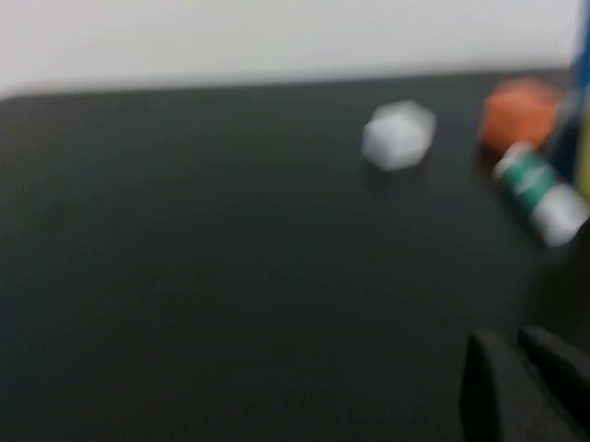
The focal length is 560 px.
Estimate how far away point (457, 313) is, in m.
0.292
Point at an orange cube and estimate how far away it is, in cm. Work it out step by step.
Pixel: (521, 108)
Opposite edges: (485, 105), (551, 127)
Span in pixels = √((551 - 485)² + (127 - 105)²) = 70 px
Real span ≈ 5.6 cm
Depth = focal length × real span / span in pixels = 560 × 5.6 / 70 = 44.8 cm
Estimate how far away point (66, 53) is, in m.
0.551
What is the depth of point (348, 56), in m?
0.618
